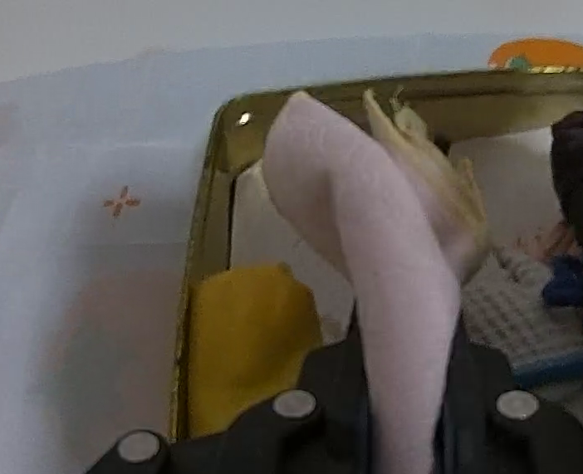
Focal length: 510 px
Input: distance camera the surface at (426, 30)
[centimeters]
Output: 30.0 cm
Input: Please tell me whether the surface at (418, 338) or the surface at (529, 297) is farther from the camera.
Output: the surface at (529, 297)
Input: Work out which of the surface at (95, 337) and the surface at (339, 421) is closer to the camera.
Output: the surface at (339, 421)
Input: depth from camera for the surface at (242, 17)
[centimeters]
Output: 30.8 cm
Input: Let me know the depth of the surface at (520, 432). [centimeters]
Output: 6.9 cm
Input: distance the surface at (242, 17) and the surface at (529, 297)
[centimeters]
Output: 25.6 cm
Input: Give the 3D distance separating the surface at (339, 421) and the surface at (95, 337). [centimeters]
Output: 16.6 cm
